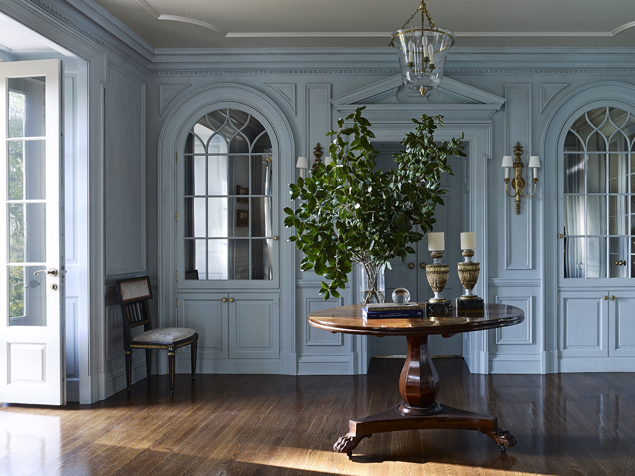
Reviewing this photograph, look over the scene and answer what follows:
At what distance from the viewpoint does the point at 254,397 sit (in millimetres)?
4246

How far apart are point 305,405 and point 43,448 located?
1.74m

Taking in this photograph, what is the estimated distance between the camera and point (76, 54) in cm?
399

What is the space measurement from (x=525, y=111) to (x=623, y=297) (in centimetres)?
195

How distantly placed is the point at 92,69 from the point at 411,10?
2539mm

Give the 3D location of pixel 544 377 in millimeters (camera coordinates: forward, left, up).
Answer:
(4809, -2023, -1245)

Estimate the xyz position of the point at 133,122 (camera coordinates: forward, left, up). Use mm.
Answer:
(4887, 1666, 1044)

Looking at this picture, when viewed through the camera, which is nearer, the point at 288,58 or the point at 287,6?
the point at 287,6

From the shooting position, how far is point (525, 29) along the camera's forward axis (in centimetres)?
462

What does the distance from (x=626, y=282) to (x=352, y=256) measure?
3362mm

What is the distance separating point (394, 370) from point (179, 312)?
212 cm

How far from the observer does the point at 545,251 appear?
502 centimetres

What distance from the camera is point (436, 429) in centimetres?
337

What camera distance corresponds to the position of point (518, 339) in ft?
16.5

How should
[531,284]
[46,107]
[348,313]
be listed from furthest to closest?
[531,284] > [46,107] > [348,313]

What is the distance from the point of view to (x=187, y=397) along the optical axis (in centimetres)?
425

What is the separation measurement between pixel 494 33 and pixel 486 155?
3.48 feet

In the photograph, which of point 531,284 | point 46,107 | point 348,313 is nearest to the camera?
point 348,313

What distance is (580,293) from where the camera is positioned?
16.5 ft

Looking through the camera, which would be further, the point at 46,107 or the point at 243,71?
the point at 243,71

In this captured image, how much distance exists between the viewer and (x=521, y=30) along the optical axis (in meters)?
4.64

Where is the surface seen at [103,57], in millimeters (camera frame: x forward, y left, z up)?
(4332, 1720, 1448)
